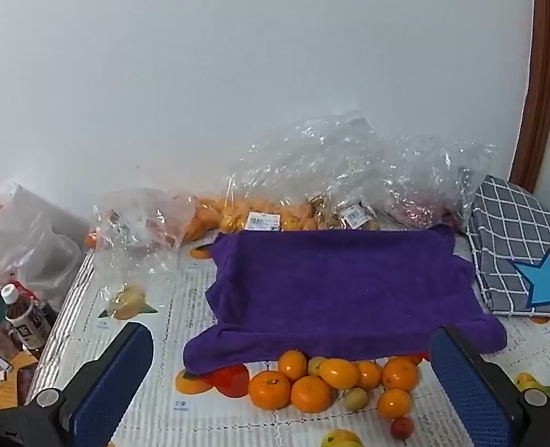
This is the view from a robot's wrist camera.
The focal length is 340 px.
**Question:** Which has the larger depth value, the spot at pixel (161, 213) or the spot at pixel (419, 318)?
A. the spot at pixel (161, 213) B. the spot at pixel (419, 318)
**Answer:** A

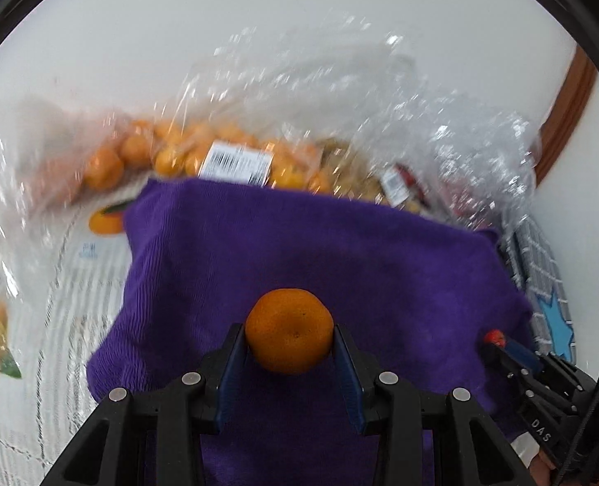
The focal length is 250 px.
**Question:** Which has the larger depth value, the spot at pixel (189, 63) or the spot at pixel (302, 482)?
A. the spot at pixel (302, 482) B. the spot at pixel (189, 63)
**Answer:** B

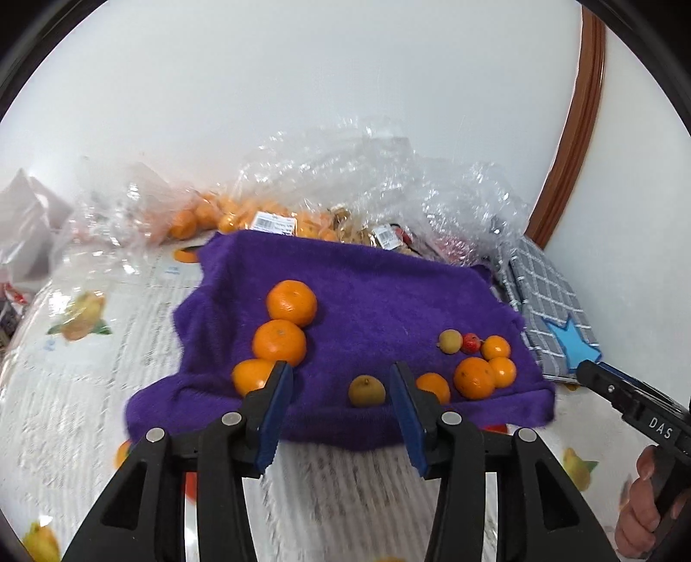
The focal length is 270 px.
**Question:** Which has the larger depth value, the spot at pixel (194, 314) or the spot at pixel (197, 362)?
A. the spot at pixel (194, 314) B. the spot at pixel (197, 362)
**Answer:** A

